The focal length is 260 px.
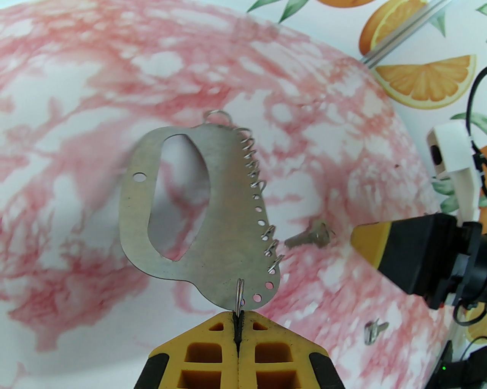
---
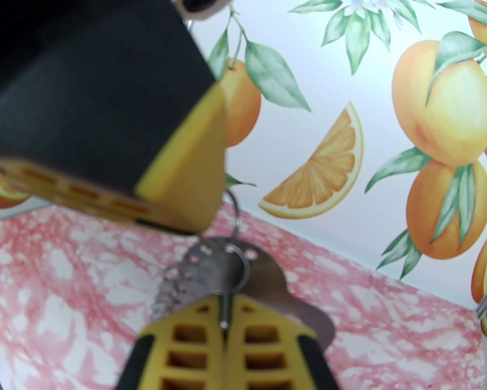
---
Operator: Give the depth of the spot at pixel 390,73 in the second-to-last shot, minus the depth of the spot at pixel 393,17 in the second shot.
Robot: 17.3 cm
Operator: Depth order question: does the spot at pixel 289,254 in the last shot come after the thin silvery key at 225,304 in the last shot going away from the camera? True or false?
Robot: true
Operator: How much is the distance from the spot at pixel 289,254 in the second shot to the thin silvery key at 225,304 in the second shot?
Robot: about 49.6 cm
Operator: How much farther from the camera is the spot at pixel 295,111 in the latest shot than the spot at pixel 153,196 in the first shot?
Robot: 44.3 cm
